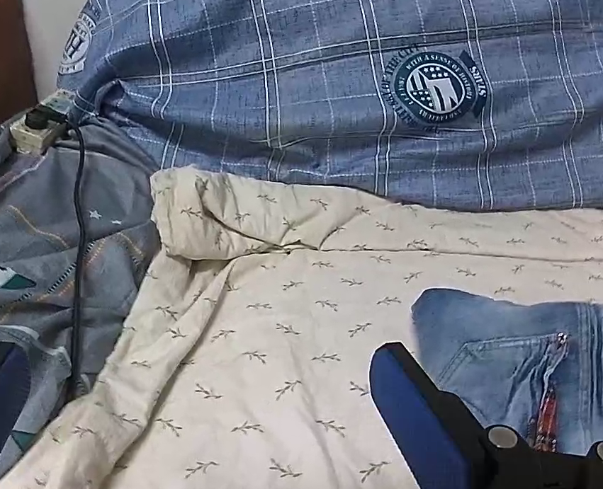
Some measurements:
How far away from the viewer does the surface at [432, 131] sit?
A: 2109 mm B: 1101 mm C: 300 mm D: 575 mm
D
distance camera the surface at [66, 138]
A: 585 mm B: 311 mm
A
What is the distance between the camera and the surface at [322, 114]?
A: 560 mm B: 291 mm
A
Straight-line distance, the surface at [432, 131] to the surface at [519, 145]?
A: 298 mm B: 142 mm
B
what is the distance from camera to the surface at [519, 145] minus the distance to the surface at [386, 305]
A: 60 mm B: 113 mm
B
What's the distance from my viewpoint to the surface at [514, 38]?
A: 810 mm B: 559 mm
B
